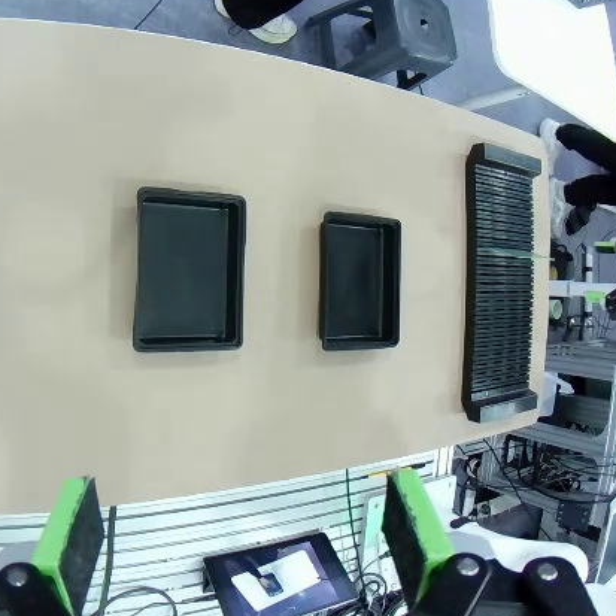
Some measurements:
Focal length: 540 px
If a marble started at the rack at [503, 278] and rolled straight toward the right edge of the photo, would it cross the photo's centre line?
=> no
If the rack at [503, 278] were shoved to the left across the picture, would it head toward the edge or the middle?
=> the middle
